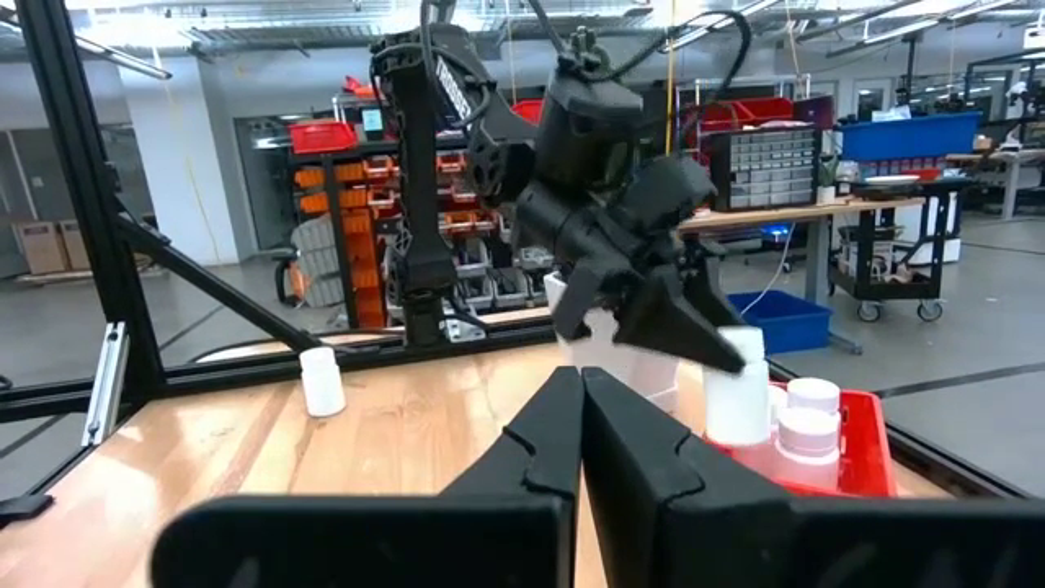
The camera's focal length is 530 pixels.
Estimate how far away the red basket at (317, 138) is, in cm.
250.7
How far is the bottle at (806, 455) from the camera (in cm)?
35.8
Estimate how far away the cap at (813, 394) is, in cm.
37.4
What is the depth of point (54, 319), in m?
3.92
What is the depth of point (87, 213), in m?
0.61
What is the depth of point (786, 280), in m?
3.54
